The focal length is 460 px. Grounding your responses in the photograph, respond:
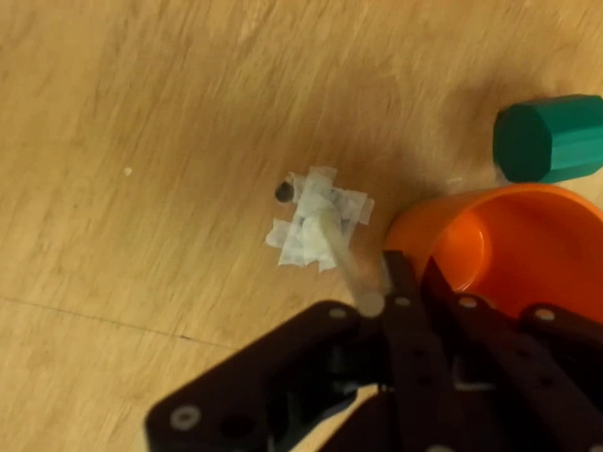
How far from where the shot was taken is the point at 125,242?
19.5 cm

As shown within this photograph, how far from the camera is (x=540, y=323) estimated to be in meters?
0.114

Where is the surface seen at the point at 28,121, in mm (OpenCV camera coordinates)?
(-99, -38, 173)

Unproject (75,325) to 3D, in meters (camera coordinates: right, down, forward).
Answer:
(-0.096, 0.042, 0.200)

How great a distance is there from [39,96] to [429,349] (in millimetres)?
160

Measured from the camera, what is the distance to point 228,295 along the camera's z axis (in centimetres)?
21.6

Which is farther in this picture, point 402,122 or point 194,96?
point 402,122

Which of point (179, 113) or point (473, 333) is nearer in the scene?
point (473, 333)

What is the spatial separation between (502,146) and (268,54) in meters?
0.123

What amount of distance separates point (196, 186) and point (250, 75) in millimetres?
51

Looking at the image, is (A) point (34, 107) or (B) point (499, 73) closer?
(A) point (34, 107)

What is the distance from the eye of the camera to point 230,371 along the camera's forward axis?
0.098 metres

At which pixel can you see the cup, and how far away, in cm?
[547,242], 19.2 cm

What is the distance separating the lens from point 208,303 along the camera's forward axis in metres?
0.214

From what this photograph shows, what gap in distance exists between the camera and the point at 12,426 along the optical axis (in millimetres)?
206

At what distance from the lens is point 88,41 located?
17.0 centimetres

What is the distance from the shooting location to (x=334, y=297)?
0.233 m

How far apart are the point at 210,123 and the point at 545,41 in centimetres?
16.6
